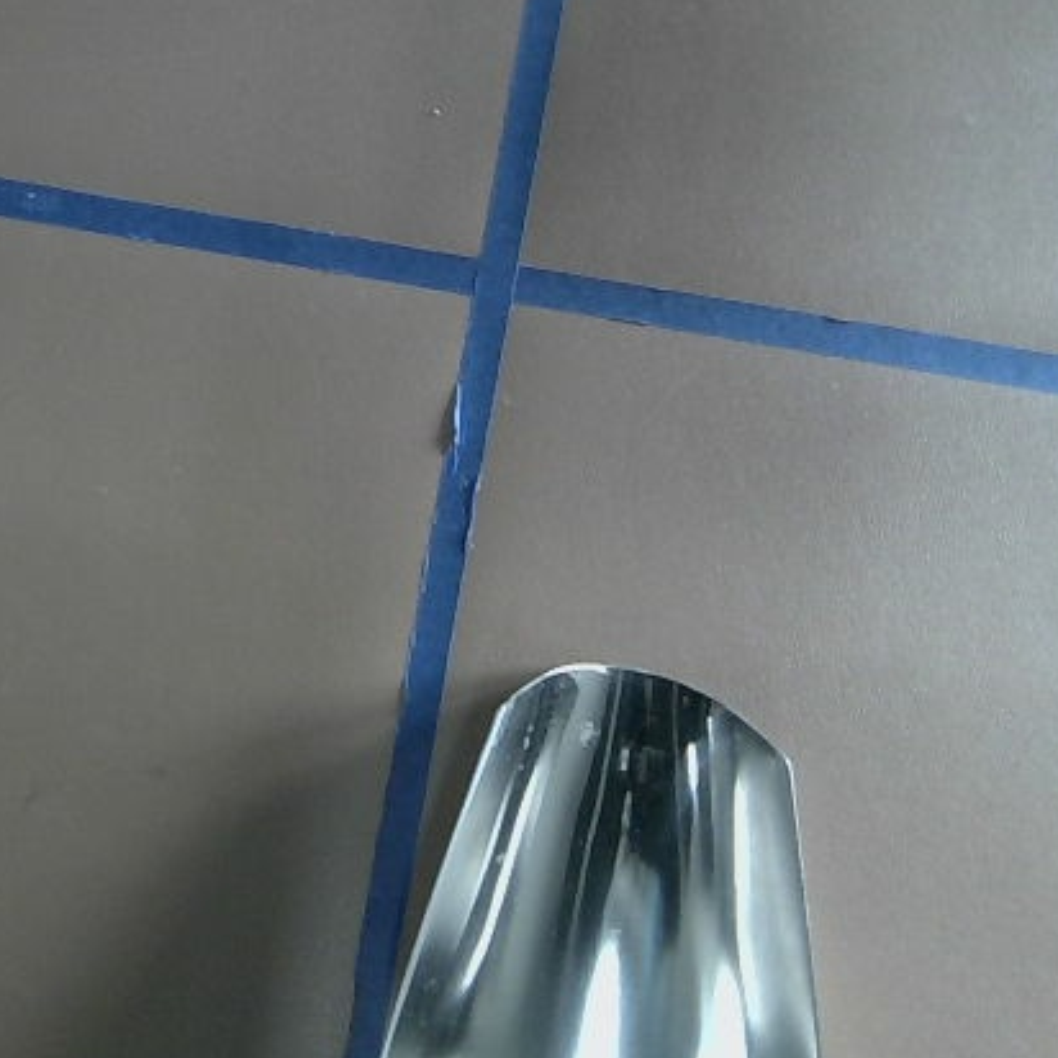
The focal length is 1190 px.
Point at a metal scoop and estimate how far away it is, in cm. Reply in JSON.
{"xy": [615, 923], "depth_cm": 28.0}
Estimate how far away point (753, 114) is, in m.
0.315
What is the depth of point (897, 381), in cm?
31.0
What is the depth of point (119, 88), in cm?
31.6
